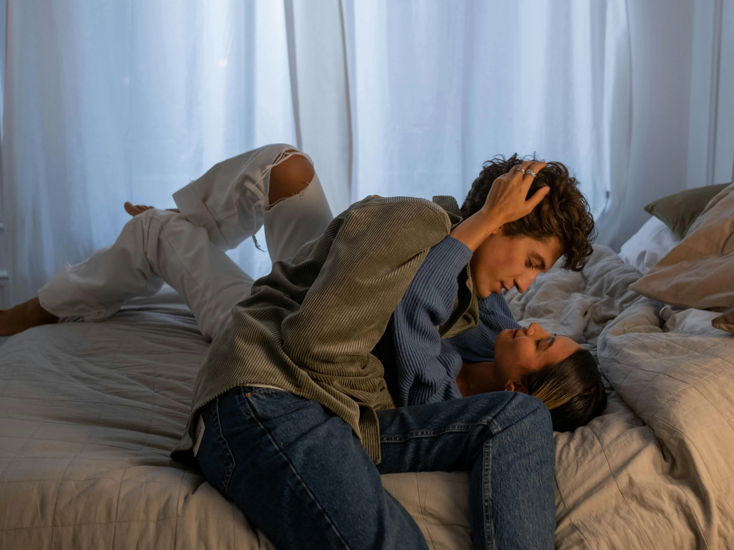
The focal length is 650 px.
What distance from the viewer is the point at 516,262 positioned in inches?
49.2

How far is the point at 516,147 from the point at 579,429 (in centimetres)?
190

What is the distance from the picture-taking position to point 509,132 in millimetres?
2799

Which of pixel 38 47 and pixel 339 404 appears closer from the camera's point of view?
pixel 339 404

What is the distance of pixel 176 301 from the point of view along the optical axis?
6.76 feet

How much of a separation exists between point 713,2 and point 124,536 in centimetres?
275

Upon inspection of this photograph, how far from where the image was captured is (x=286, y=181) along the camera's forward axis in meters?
1.75

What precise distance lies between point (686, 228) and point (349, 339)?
137cm

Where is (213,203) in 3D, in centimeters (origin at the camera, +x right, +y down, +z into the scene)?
(-43, -20, 182)

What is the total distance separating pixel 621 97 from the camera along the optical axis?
2768 mm

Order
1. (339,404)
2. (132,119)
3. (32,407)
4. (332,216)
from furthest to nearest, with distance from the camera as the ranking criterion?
(132,119) → (332,216) → (32,407) → (339,404)

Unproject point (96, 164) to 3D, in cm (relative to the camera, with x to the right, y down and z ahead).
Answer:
(-103, -42, 248)

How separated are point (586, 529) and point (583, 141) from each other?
2159mm

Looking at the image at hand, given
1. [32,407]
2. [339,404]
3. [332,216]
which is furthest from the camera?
[332,216]

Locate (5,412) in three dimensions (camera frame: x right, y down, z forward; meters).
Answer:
(-0.66, 0.25, 1.19)

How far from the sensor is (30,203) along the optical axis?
238 cm

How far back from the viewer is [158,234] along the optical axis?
5.83 feet

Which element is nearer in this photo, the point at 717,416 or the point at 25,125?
the point at 717,416

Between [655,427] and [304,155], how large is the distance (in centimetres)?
114

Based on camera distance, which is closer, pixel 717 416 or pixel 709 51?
pixel 717 416

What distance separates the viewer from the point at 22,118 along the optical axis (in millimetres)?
2339

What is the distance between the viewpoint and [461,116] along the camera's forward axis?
2748 millimetres

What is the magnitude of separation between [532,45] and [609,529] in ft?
7.32
